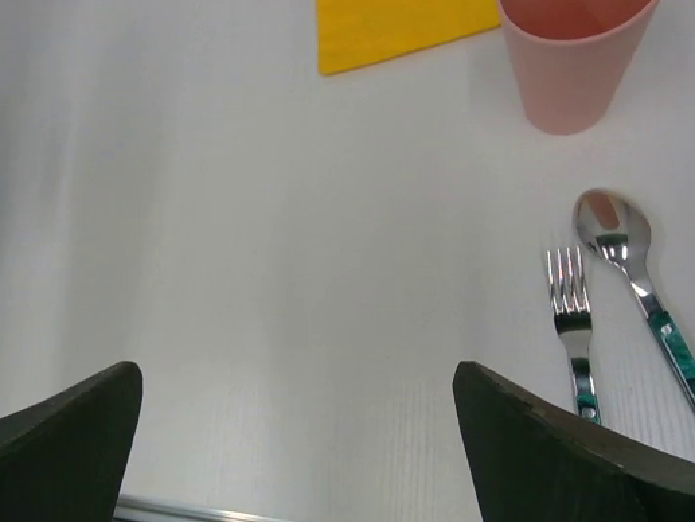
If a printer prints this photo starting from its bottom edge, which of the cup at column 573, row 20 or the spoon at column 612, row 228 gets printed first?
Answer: the spoon
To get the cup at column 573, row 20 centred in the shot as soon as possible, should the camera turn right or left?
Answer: right
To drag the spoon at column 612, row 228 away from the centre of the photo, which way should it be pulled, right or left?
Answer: right
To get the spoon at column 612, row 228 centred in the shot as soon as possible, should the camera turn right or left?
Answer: right
